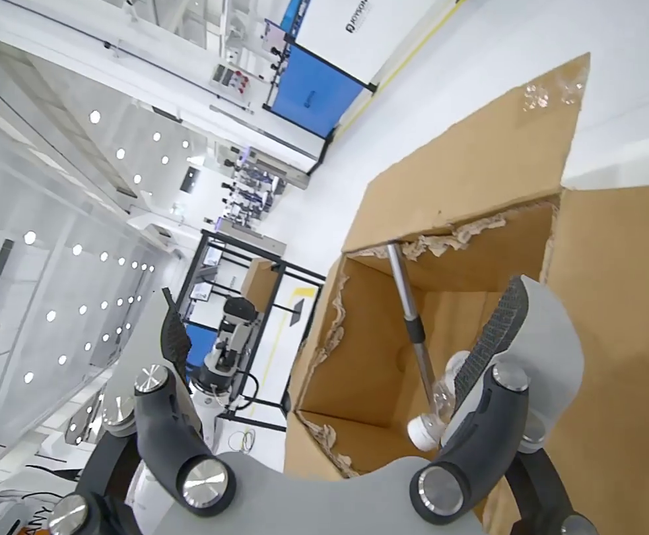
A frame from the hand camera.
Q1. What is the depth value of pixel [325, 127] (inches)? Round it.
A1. The depth is 182 inches.

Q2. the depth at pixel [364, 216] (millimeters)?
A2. 432 millimeters, roughly.

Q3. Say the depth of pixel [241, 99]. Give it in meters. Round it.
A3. That's 3.98 meters.

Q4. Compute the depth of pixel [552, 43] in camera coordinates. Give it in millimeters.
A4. Approximately 1286 millimeters.

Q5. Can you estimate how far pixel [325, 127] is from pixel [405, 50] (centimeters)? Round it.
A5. I get 163 centimeters.

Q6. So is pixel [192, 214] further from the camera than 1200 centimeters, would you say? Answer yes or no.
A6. No

